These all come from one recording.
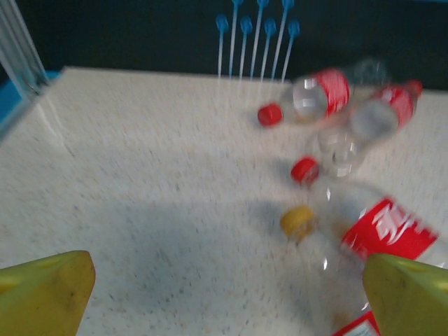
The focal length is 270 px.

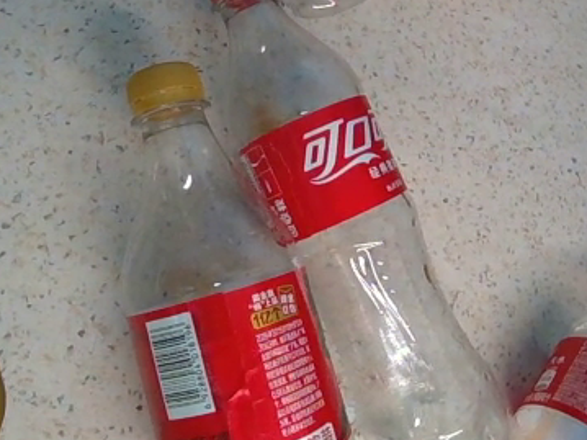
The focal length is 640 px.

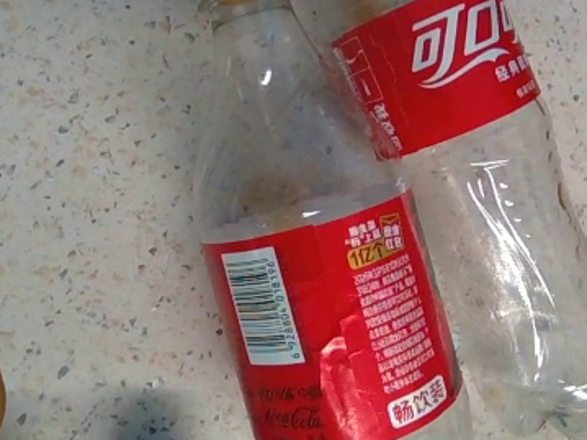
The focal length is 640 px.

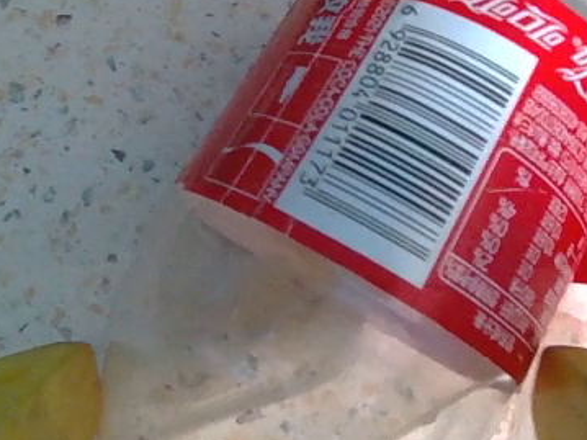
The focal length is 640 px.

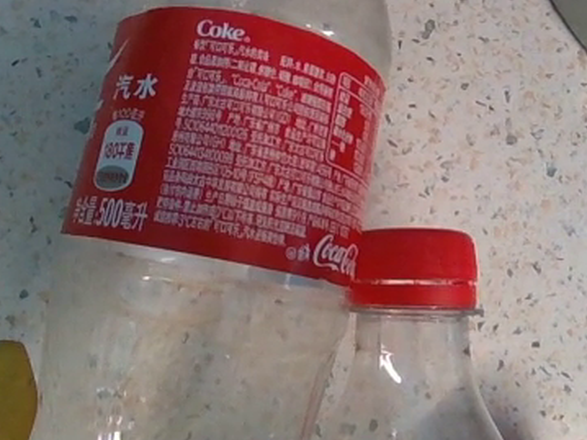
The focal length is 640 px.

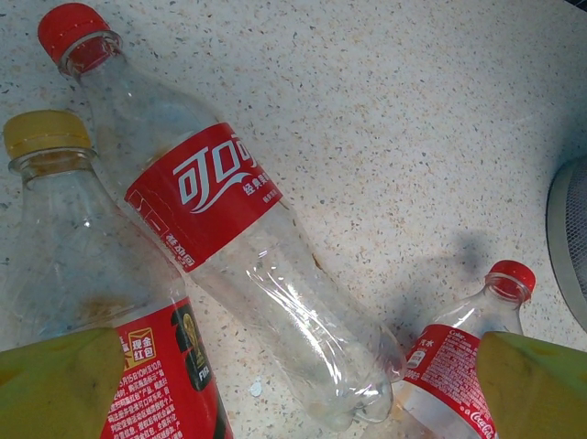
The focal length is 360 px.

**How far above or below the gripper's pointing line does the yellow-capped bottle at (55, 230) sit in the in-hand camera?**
Up by 0.2 inches.

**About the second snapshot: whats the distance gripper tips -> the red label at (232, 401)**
5.0 inches.

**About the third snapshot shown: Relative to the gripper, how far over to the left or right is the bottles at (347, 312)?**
Right by 0.4 inches.

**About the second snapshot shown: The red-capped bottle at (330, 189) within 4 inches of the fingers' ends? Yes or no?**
No.

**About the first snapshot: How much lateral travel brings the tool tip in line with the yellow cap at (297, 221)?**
Right by 2.3 inches.

